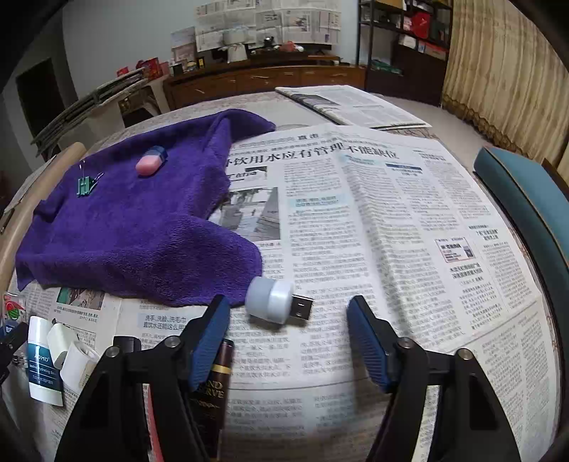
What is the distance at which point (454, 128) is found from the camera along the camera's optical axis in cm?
139.0

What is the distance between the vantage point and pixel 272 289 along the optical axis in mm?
109

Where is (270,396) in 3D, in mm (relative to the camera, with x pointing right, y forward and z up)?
(-9, 95, -80)

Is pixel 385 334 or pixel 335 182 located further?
pixel 335 182

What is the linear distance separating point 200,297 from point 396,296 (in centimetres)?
12.3

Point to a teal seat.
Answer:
[526,199]

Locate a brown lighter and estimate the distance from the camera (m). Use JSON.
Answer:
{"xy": [212, 387], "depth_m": 0.089}

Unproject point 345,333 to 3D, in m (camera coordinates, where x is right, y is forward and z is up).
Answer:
(0.032, 0.114, -0.051)

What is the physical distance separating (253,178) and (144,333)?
16.1cm

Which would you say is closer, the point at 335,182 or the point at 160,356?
the point at 160,356

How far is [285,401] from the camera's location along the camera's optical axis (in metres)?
0.093

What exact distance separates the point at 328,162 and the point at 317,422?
21.1cm

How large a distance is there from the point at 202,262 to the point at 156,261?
2.8cm

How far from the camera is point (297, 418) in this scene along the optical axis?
0.086 metres

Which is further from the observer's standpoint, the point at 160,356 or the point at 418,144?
the point at 418,144

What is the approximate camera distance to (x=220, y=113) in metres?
0.217

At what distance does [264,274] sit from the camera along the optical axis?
0.455 feet

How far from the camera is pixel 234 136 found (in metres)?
0.245

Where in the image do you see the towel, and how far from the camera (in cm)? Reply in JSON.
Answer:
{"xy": [142, 227], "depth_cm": 16.3}

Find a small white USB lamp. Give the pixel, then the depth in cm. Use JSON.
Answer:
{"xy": [276, 300], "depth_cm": 10.6}

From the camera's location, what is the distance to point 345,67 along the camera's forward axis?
1.450 meters
